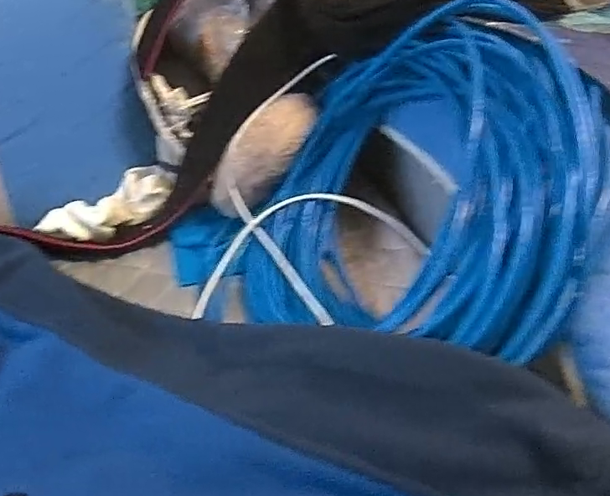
Point (597, 363) sits 28.7 cm from the camera.
Point (264, 294) appears at a camera distance of 46.4 cm.
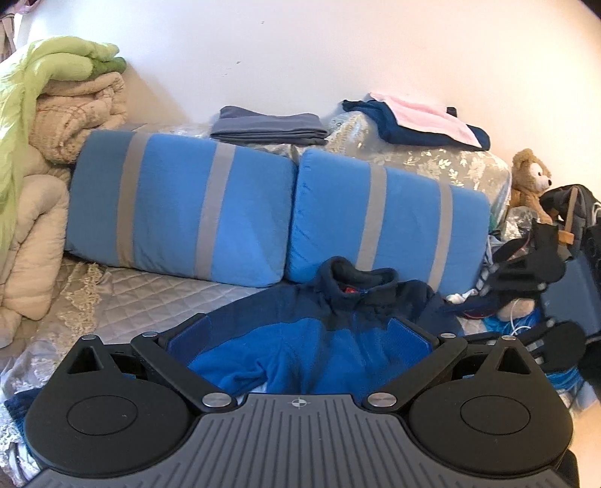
The blue fleece at (300, 349) sits 48.5 cm from the camera.
Point (193, 109) appears at a camera distance of 80.4 cm.
